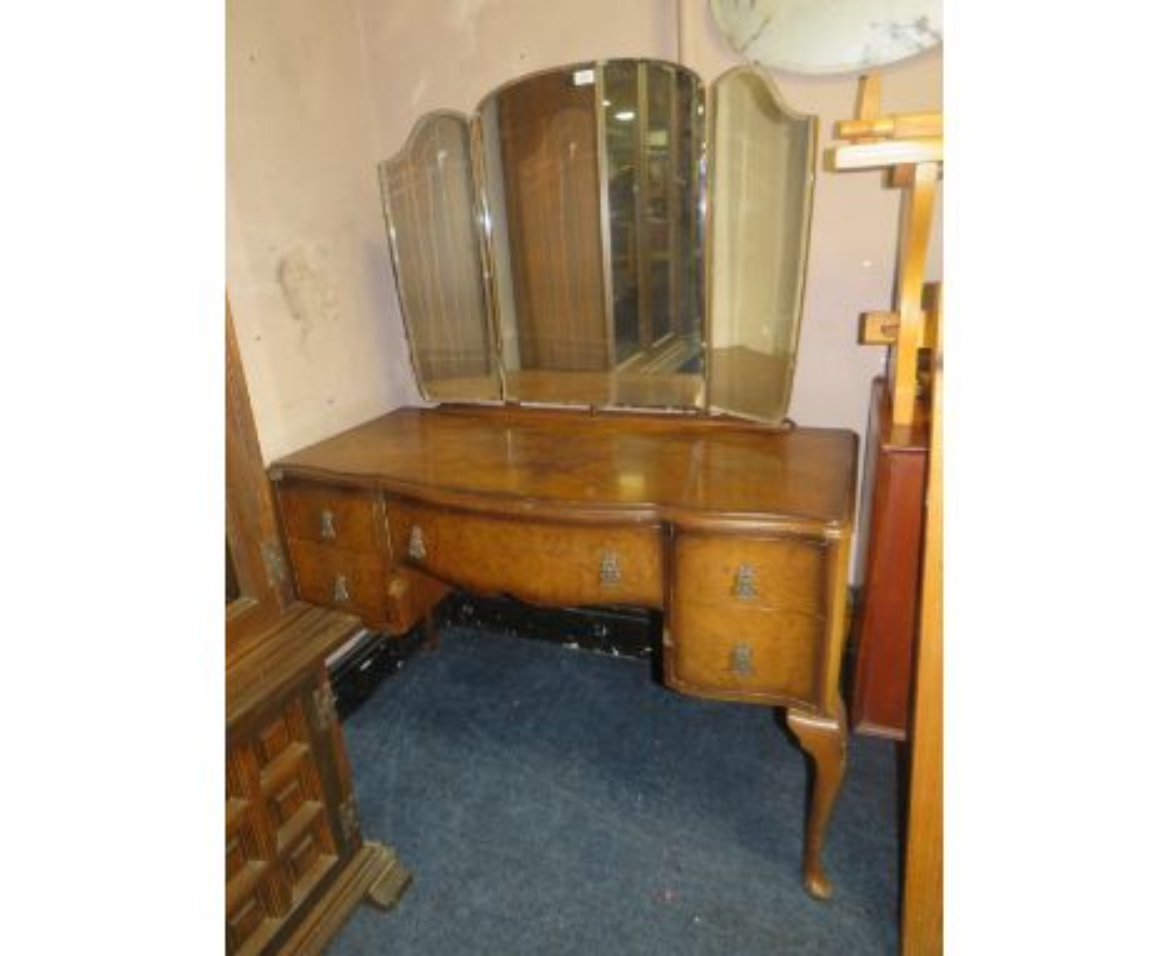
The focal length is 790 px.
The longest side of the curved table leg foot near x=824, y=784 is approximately 0.31 metres.
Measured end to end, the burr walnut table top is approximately 1.12 metres.
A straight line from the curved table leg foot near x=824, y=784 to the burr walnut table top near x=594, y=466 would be 0.71 metres long.
